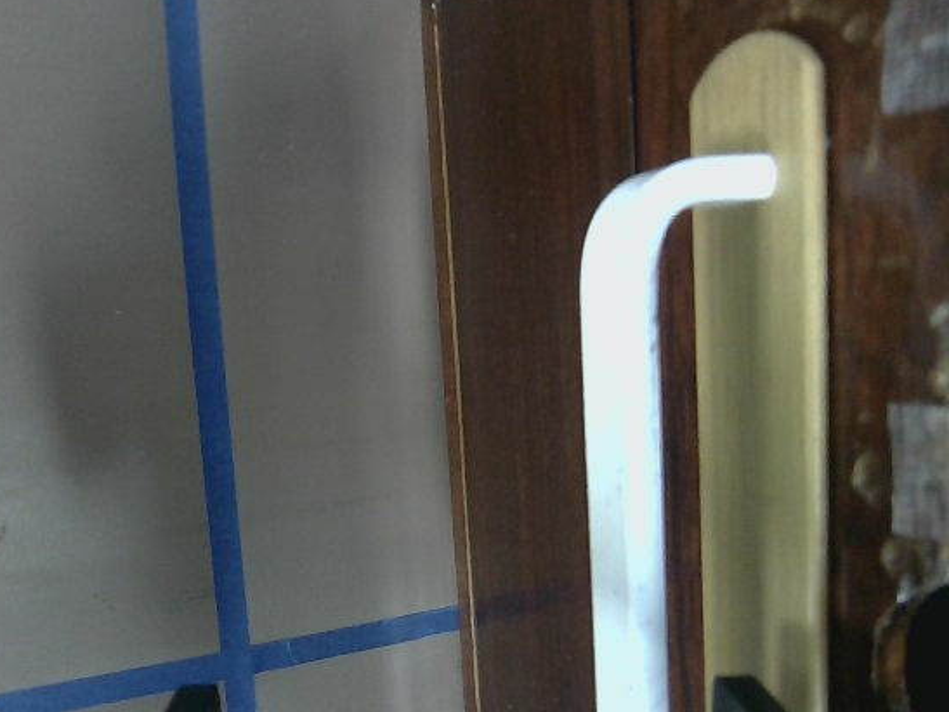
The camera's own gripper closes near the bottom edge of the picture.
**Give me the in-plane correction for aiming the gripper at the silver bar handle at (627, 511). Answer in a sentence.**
The move is 0.026 meters right and 0.043 meters up.

